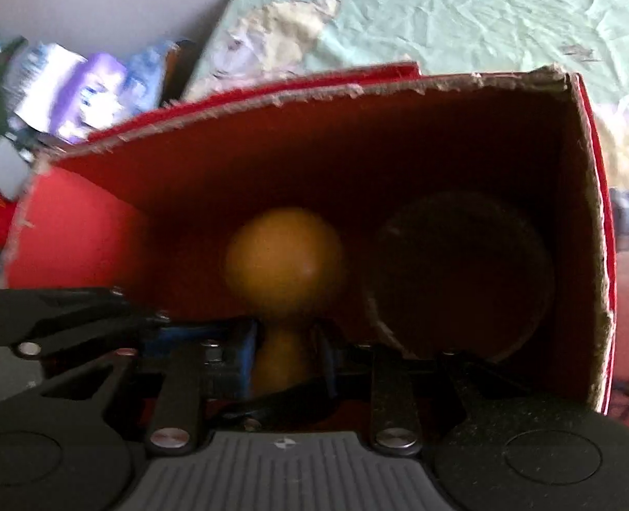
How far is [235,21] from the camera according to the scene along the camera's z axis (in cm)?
40.8

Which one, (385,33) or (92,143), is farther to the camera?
(385,33)

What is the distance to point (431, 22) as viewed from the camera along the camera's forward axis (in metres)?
0.284

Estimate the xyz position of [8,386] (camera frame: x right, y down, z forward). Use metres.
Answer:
(-0.093, 0.043, 0.086)

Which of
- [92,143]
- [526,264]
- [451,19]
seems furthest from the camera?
[451,19]

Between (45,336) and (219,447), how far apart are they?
111 mm

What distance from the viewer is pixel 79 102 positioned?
45.1 cm

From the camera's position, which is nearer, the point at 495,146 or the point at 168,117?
the point at 495,146

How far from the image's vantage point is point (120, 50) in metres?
0.615

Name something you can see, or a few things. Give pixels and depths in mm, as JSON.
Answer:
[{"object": "open red cardboard box", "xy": [589, 206], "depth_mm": 79}]

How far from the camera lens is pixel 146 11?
0.521 metres

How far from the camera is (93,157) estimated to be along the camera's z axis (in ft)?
0.657

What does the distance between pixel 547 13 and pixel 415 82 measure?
0.859 feet

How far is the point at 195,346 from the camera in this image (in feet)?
0.299

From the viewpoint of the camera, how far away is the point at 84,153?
19.4 centimetres

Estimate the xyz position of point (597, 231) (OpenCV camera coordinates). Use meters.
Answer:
(0.068, -0.004, 0.074)

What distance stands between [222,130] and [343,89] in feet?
0.197
